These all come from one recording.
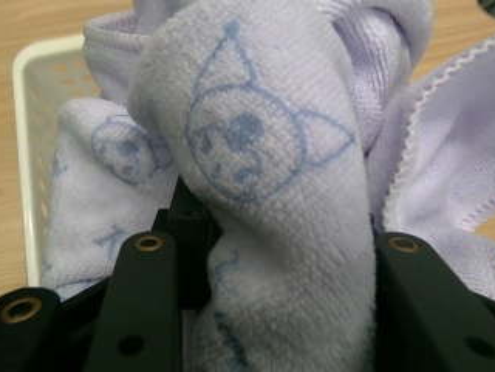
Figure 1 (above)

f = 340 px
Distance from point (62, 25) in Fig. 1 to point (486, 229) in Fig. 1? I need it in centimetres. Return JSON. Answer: {"value_cm": 41}
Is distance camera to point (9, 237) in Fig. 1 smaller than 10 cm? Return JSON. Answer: {"value": false}
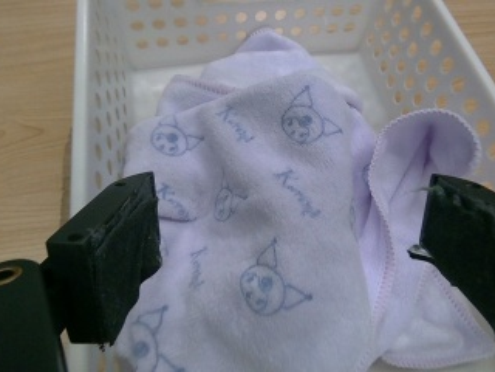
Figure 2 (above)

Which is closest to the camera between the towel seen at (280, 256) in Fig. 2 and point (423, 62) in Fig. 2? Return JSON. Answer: {"value": "towel seen at (280, 256) in Fig. 2"}
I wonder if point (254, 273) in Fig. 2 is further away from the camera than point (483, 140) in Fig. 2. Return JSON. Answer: {"value": false}
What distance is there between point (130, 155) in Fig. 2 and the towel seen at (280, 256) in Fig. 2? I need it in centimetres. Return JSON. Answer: {"value_cm": 10}
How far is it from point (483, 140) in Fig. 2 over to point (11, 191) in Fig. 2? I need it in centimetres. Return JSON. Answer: {"value_cm": 29}
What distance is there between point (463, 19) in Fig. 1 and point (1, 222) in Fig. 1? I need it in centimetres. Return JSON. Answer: {"value_cm": 46}
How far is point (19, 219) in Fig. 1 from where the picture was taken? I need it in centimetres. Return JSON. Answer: {"value_cm": 25}
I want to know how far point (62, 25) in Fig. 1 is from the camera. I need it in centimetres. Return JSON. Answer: {"value_cm": 29}
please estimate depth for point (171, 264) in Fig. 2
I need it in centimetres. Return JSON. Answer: {"value_cm": 15}
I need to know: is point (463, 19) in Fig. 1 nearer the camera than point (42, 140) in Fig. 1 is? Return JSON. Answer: {"value": false}
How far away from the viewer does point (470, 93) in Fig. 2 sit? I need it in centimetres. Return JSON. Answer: {"value_cm": 18}
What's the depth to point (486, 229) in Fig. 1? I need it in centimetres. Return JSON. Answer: {"value_cm": 30}
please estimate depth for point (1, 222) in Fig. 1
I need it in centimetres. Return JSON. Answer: {"value_cm": 24}
